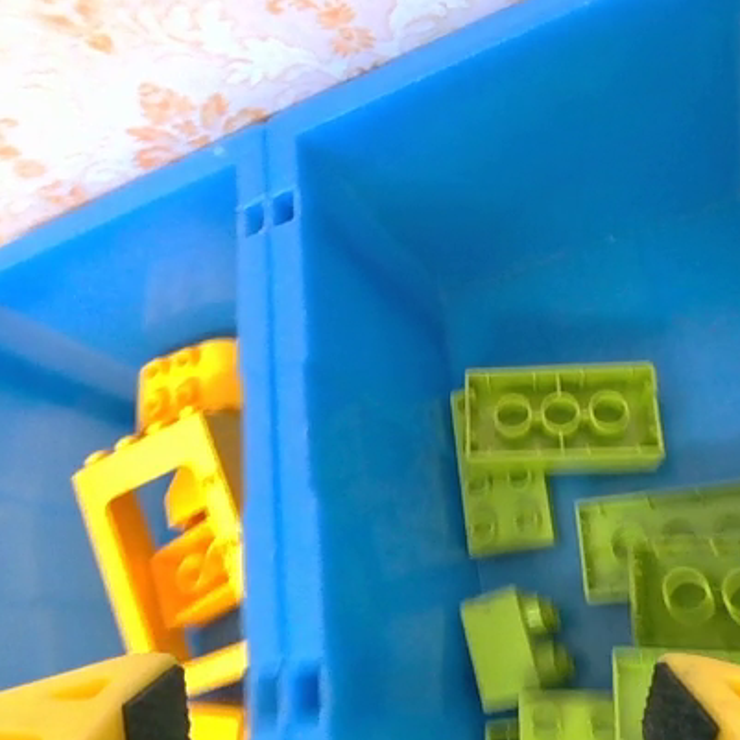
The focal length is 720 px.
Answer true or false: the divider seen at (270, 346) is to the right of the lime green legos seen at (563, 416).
false

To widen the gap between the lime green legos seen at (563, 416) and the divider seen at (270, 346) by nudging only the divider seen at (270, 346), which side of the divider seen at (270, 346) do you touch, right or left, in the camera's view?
right

